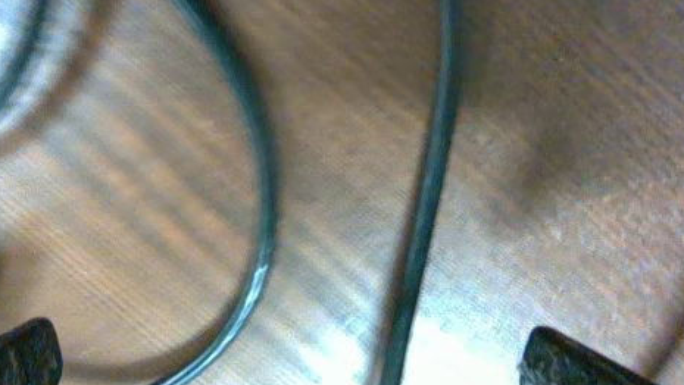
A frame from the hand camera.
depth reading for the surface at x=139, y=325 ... 137 mm
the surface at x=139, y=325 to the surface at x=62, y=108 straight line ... 66 mm
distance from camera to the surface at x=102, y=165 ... 124 mm
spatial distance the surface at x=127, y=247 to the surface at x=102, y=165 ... 24 mm
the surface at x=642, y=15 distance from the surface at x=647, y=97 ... 18 mm
